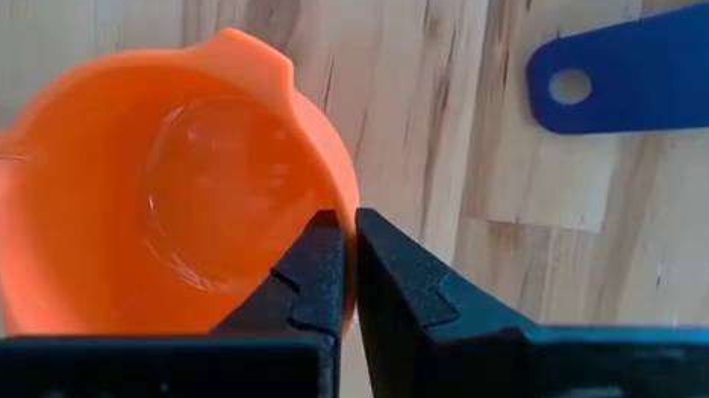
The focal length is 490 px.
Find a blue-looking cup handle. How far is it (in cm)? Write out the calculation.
Position in the image: (664, 70)
Edge pixels: (650, 17), (657, 130)
Apparent span = sqrt((657 - 650)^2 + (130 - 17)^2) = 113 px
Physical span ≈ 3.1 cm
Distance = focal length * physical span / apparent span = 490 * 3.1 / 113 = 13.4 cm
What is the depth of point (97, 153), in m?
0.128
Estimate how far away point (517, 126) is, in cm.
15.3
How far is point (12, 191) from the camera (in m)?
0.113
